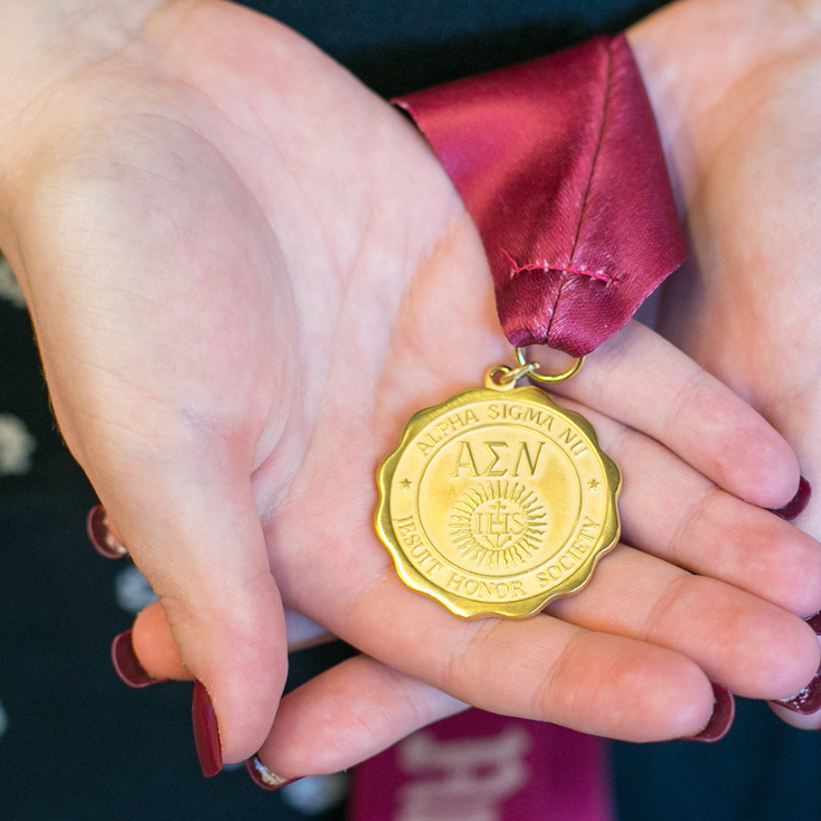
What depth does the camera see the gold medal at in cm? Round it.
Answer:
31
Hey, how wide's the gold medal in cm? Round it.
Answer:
4
